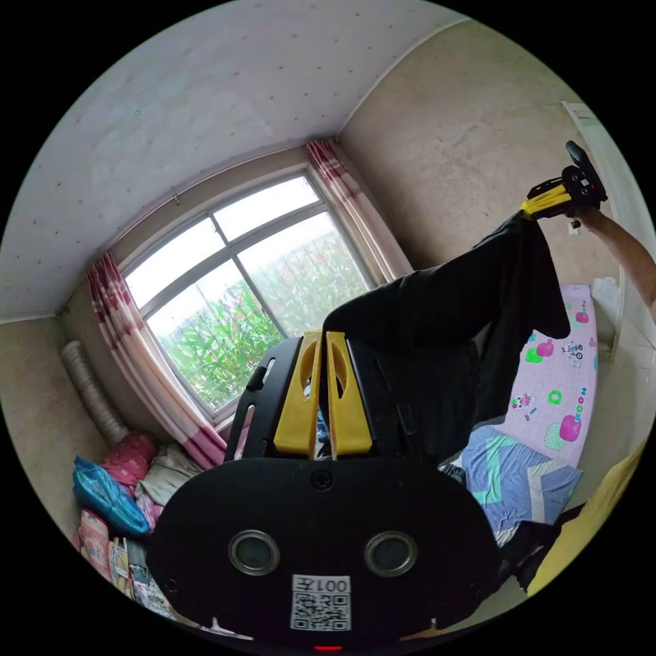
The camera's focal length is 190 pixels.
Q: Would you say the point at (172, 283) sits under 90 centimetres away from the camera?
A: no
Q: How far into the scene is the point at (322, 299), counting from the camera?
A: approx. 200 centimetres
Q: please estimate depth for the point at (336, 221)
A: approx. 199 centimetres
Q: Which is farther away in this picture, the point at (339, 409) or the point at (305, 309)?
A: the point at (305, 309)
Q: What's the camera's distance to the point at (232, 385)?
A: approx. 175 centimetres
